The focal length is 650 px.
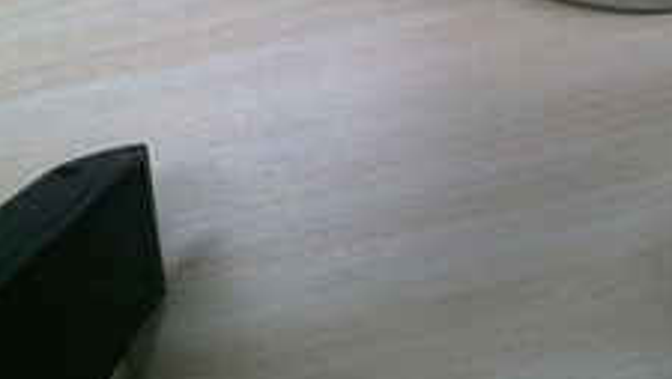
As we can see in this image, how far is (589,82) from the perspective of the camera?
113 millimetres

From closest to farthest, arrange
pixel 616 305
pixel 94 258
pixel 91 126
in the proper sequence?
pixel 94 258
pixel 616 305
pixel 91 126

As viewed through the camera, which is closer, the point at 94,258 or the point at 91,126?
the point at 94,258

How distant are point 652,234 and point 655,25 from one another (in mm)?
42

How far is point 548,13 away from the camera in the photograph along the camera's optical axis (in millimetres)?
119

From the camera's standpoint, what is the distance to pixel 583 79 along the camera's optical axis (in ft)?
0.37

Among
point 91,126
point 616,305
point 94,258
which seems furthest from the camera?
point 91,126

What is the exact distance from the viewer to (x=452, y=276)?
0.10 meters

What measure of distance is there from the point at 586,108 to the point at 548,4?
2.4cm

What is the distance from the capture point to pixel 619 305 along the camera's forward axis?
0.10 metres

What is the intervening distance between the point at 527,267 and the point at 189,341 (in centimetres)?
5.4

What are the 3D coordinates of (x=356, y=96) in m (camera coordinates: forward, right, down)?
(0.118, 0.004, -0.017)

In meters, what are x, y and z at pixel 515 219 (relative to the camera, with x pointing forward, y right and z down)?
(0.106, 0.030, 0.005)

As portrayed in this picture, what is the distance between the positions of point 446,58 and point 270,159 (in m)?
0.04

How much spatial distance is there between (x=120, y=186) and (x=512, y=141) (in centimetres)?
6.4

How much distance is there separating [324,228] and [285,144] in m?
0.02

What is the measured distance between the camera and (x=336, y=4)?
0.13 meters

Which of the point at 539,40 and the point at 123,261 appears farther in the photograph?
the point at 539,40

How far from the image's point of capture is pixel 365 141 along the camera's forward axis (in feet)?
0.38

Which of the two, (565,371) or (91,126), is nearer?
(565,371)

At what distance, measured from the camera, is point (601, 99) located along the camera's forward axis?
0.11 m

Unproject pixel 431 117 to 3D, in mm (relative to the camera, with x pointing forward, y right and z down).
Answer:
(114, 17, -13)

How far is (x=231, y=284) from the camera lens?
0.354ft
